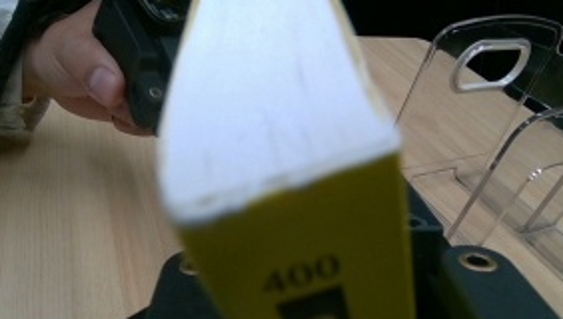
Q: I'd like the distance from the camera to point (30,158).
A: 31.5 centimetres
Q: Point (84,162) or point (542,160): which one is farther away from the camera?
A: point (84,162)
Q: Point (106,176) is how far from the camera?
A: 31.5 centimetres
Q: How far back from the lens is point (102,164)?
A: 32.4 centimetres
Q: How far does point (440,288) lie from the point of view of this shot?
A: 7.3 centimetres
Q: camera to point (548,242) distance pls
A: 34.3 centimetres
Q: What is the distance between point (102,164) and point (106,176), measured point to point?
A: 1.5 centimetres
